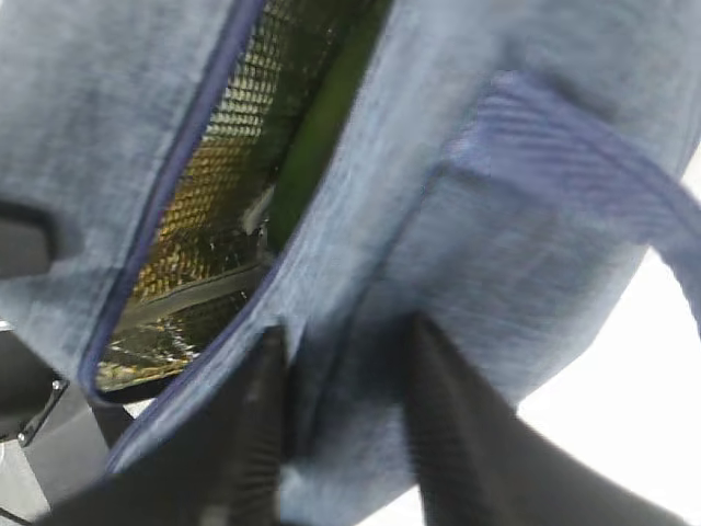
* **foreground pick, the spot at (23, 430) vs the spot at (216, 274):** spot at (216, 274)
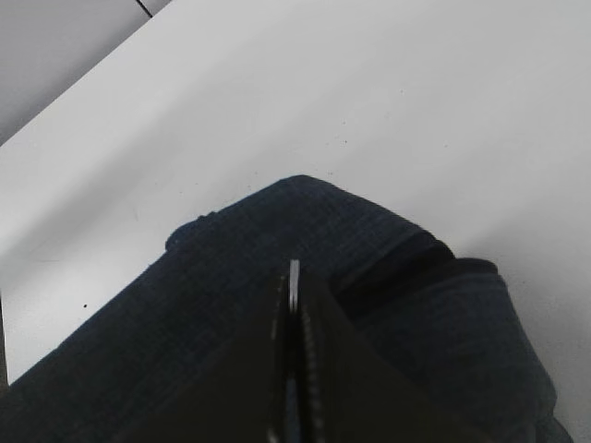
* **foreground pick, the spot at (266, 391) vs the spot at (506, 137):** spot at (266, 391)
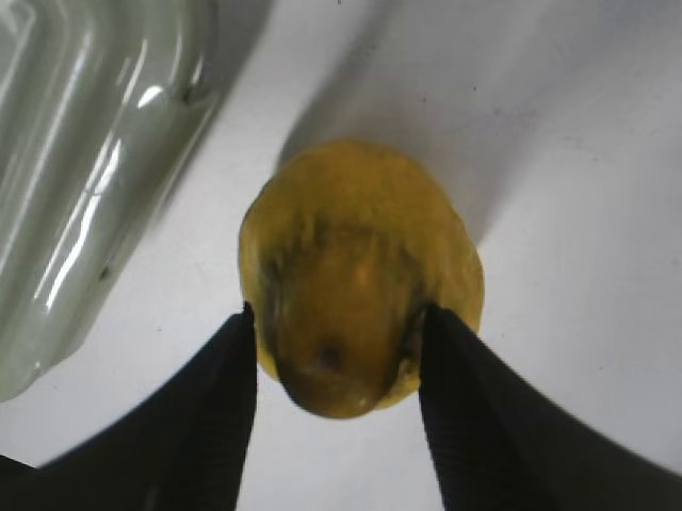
* **foreground pick, the spot at (654, 432) vs the spot at (532, 396):** spot at (532, 396)
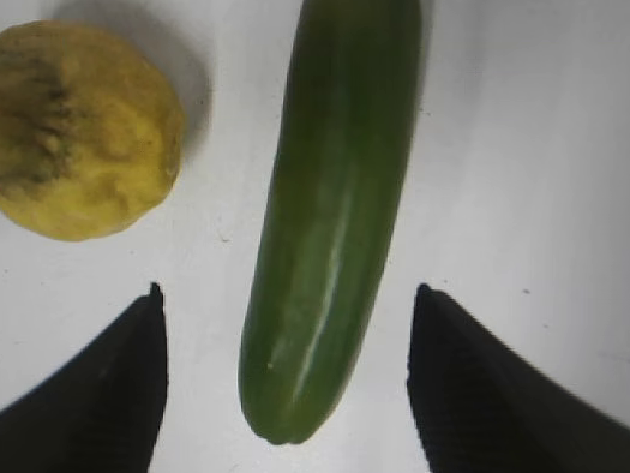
* **foreground pick, the spot at (27, 123) vs the spot at (43, 384):** spot at (43, 384)
